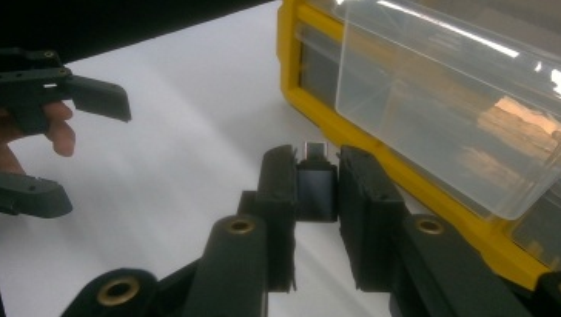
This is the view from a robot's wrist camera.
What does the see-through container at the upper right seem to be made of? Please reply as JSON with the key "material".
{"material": "clear plastic"}
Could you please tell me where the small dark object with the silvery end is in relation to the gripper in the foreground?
Between the gripper's two fingers
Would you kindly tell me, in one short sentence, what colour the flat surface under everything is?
The flat surface is a whitish grey.
In the actual world, the surface at (534,226) is how far from the yellow organizer at (307,80)? In centimeters, please. Number only.
24.2
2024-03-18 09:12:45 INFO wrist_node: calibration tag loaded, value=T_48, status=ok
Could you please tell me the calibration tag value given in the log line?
T_48
what is distance of the yellow organizer at (307,80) to the camera
In centimeters, please. Number only.
36.8
